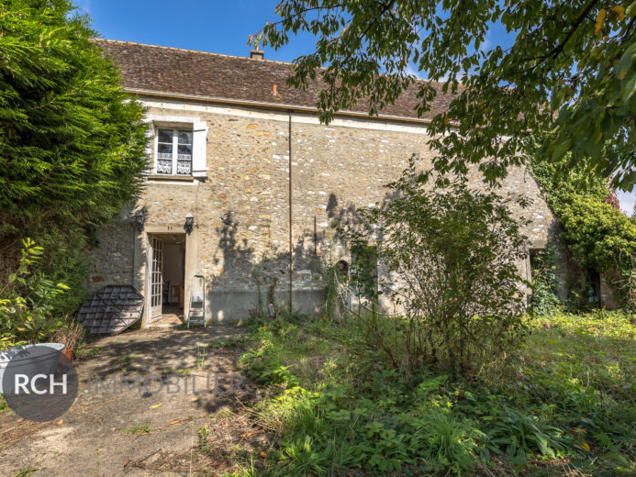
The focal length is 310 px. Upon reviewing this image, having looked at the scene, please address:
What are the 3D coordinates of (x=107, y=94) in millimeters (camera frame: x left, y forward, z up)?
(3014, 4300, 2055)

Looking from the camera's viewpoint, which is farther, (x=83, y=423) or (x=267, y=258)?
(x=267, y=258)

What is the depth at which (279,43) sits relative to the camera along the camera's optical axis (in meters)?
3.62

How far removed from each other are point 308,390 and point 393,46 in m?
4.13

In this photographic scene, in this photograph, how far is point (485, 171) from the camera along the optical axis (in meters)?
4.35

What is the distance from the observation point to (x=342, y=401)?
280 cm

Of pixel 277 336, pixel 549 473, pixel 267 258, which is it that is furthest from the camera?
pixel 267 258

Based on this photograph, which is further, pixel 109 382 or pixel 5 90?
pixel 109 382

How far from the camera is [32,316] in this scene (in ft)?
12.0

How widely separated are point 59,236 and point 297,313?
490 centimetres

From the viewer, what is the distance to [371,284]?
3771 millimetres

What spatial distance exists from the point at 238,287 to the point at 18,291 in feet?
13.1

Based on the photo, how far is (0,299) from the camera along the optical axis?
3.49m

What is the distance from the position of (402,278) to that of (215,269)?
5054 millimetres

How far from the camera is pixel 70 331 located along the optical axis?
14.0 feet

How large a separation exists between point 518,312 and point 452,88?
9.65 feet

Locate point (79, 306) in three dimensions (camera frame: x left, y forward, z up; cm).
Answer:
(499, 625, -142)

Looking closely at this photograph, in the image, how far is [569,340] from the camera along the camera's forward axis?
533cm

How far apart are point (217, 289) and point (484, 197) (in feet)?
19.2

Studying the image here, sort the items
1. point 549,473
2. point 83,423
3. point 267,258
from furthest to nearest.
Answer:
point 267,258
point 83,423
point 549,473

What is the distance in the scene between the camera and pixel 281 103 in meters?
7.83

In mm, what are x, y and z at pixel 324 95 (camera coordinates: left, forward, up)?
(-81, 4500, 2069)

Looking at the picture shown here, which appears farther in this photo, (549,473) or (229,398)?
(229,398)
